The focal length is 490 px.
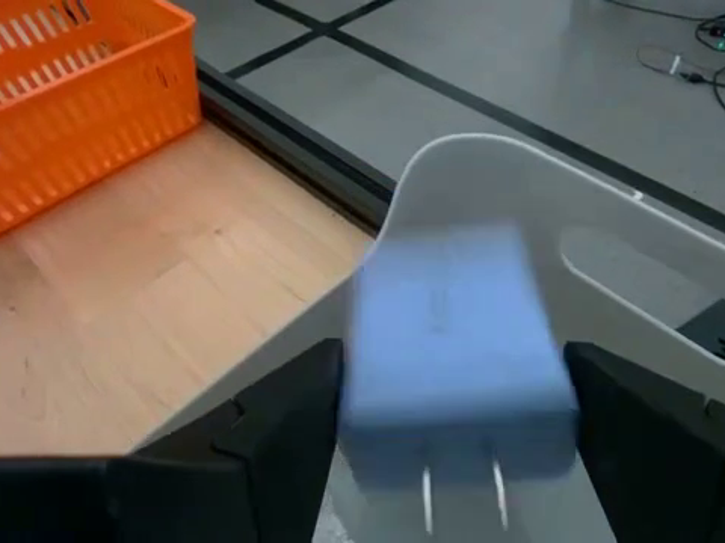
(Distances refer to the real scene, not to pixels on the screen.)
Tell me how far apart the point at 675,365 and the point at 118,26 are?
0.326m

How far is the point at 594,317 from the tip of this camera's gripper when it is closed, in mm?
57

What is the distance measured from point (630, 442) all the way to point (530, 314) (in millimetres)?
32

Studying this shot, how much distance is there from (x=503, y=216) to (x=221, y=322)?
0.120m

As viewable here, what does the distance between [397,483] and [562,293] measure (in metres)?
0.077

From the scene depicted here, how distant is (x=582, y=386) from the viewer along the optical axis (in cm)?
8.9

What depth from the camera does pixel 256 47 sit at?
76.45 inches

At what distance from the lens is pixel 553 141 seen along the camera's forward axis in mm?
1439

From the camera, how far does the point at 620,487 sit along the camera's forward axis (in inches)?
3.03

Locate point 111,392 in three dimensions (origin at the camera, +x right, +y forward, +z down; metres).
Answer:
(-0.090, 0.182, 0.044)

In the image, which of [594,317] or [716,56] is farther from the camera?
[716,56]

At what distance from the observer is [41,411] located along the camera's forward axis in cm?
18.0

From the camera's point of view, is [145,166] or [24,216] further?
[145,166]

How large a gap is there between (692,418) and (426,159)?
86 mm

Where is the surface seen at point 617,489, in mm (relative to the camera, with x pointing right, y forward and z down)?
(43, 78, 37)

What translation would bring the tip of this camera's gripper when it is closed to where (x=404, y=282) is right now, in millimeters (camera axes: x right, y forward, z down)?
(-10, 6, -16)

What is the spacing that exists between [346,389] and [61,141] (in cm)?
20.2

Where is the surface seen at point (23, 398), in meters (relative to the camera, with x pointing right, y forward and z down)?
(-0.122, 0.184, 0.046)

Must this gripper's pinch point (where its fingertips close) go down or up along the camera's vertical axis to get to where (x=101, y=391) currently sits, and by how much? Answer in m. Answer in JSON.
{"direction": "down", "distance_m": 0.024}

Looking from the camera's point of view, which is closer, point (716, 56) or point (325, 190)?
point (325, 190)

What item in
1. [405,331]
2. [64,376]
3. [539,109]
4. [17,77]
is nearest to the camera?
[405,331]

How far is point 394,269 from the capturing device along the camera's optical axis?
4.74 inches

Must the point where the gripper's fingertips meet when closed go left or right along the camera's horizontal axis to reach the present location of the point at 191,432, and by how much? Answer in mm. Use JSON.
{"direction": "left", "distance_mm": 42}

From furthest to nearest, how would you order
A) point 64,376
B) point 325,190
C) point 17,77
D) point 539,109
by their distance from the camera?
point 539,109, point 17,77, point 325,190, point 64,376

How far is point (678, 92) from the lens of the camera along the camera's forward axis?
153.2cm

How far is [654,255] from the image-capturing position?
116 mm

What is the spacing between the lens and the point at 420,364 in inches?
3.66
